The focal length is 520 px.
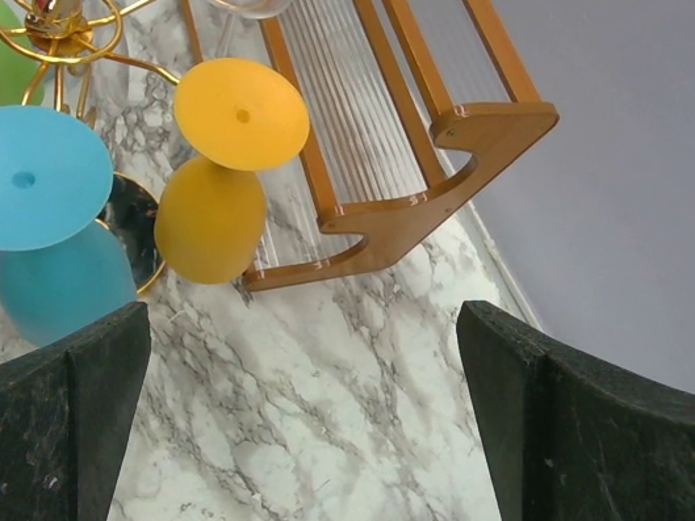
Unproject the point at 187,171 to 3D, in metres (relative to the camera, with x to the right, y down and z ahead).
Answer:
(-0.109, -0.060, 0.344)

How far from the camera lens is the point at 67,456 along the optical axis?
3.87 inches

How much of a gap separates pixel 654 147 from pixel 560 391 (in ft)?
1.74

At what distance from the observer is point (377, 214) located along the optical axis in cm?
46.3

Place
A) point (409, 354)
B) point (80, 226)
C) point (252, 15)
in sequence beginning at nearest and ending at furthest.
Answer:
1. point (80, 226)
2. point (252, 15)
3. point (409, 354)

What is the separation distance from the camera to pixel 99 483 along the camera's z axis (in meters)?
0.11

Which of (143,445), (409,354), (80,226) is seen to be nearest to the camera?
(80,226)

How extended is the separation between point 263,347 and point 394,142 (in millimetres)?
258

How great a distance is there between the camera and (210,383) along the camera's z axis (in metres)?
0.51

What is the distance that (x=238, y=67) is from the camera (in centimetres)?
29.0

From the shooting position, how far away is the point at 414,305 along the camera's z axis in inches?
25.14

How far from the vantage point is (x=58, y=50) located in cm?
27.9

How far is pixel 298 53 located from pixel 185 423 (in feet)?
1.38

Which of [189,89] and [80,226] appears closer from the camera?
[80,226]

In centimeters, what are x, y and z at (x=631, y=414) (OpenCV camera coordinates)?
(3.8, 2.0, 7.0)

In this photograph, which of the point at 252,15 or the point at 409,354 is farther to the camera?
the point at 409,354

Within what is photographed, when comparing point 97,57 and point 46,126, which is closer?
point 46,126

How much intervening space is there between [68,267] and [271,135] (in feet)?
0.44

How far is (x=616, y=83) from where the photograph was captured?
536 mm

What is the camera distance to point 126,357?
0.421 feet

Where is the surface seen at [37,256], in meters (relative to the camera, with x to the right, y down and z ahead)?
(-0.170, -0.002, 0.276)

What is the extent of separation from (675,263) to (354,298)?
1.116 ft
